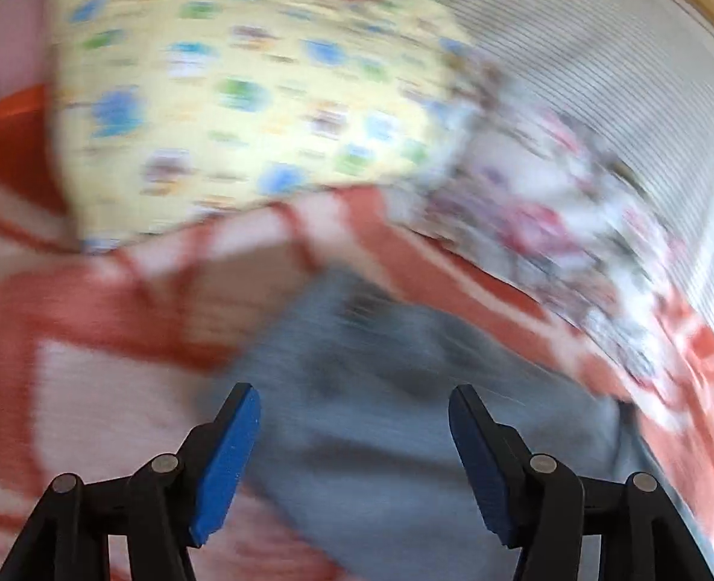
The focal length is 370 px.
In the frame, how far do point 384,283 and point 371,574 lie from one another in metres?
0.244

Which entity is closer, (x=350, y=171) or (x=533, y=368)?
(x=533, y=368)

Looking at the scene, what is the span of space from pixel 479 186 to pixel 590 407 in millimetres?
273

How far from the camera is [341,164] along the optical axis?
32.3 centimetres

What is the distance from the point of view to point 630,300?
395 mm

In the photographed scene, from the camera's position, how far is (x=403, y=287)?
348mm

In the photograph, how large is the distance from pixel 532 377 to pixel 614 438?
0.484ft

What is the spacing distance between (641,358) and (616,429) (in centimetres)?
18.8

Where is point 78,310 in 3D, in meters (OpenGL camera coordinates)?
(-0.192, -0.013, -0.205)

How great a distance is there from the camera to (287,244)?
0.317m

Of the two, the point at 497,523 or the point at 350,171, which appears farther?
the point at 350,171

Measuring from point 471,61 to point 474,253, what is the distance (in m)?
0.289

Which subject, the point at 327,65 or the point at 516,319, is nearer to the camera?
the point at 327,65

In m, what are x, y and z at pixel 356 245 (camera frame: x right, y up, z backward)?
(-0.001, 0.043, -0.357)

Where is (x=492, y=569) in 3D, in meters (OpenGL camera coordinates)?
(0.094, -0.191, -0.190)

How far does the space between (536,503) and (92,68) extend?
1.052 feet

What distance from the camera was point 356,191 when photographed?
14.58 inches

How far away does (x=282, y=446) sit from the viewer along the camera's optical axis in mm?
197

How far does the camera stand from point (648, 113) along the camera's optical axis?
1.312 ft

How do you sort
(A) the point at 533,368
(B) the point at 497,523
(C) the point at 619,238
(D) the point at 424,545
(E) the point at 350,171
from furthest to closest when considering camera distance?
(C) the point at 619,238 → (E) the point at 350,171 → (A) the point at 533,368 → (D) the point at 424,545 → (B) the point at 497,523

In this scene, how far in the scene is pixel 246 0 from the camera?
271 mm

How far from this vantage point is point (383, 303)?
277 mm

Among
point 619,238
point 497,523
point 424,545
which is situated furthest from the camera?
point 619,238
